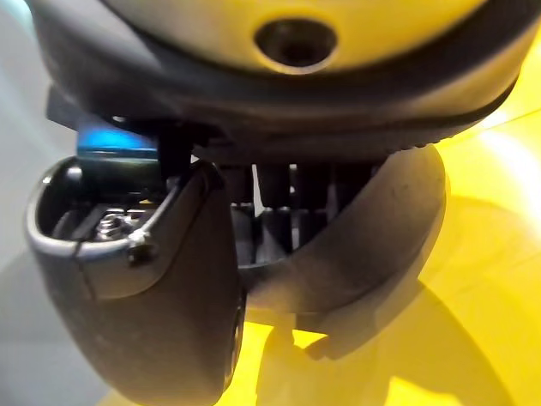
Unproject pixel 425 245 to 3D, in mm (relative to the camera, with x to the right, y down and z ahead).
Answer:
(74, 20, 121)

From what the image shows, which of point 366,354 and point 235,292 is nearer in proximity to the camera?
point 235,292

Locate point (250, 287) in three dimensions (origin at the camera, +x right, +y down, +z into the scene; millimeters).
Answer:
(-8, 34, 104)

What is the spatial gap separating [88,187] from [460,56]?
0.08m

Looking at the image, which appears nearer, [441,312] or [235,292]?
[235,292]

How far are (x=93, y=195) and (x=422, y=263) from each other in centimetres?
12.8

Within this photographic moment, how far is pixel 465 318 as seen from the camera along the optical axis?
99mm

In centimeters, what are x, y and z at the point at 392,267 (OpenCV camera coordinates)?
(5.7, 3.0, 11.9)

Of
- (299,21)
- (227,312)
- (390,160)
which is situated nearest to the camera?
(299,21)

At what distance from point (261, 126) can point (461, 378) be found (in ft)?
0.36

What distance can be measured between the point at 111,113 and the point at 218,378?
68 millimetres

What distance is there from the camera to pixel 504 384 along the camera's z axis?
3.26 inches

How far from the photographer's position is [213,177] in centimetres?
6.6

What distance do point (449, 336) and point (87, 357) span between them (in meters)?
0.12

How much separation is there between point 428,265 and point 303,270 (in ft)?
0.19

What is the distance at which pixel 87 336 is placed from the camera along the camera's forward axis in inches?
1.96

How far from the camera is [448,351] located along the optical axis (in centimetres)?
9.6

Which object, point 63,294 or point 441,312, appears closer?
point 63,294

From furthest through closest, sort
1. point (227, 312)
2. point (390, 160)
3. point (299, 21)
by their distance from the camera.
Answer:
point (390, 160), point (227, 312), point (299, 21)

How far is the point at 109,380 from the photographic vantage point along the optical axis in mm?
56

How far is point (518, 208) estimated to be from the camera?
110mm

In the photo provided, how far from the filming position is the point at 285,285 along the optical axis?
0.11m

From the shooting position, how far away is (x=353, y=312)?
0.12m
